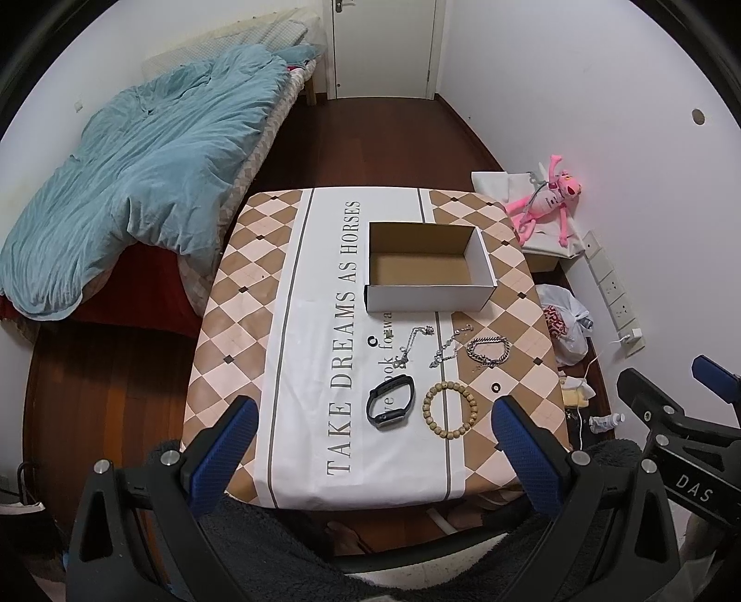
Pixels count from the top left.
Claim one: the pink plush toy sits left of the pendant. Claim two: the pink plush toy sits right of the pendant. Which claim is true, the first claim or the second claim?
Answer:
the second claim
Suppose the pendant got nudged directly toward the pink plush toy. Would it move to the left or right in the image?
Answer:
right
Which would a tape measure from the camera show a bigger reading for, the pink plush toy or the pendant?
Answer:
the pink plush toy
